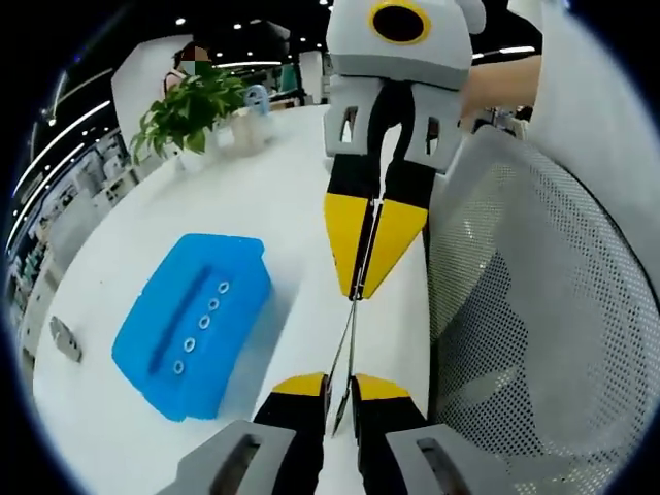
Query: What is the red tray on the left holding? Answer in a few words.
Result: The tray is blue; it holds small rings.
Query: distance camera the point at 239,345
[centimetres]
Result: 16.8
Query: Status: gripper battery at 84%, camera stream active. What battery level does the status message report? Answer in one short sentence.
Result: The gripper battery is at 84%.
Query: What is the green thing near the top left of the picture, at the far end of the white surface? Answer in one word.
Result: Plant
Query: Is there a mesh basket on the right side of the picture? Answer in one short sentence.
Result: Yes, there is a mesh basket on the right.
